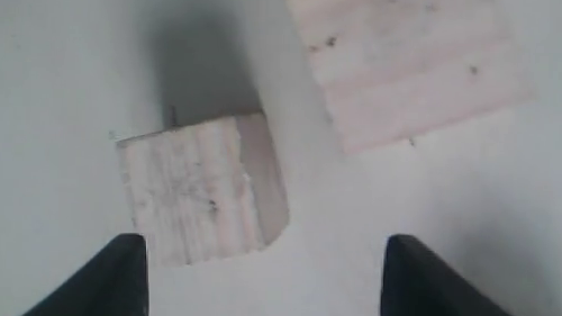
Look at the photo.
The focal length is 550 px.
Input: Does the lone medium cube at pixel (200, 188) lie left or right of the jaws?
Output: Looks like left.
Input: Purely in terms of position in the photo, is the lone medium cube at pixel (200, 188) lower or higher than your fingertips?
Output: In the photo, the lone medium cube at pixel (200, 188) appears higher than the fingertips.
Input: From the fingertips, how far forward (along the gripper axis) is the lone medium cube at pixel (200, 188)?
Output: The lone medium cube at pixel (200, 188) is 7.9 centimeters ahead.
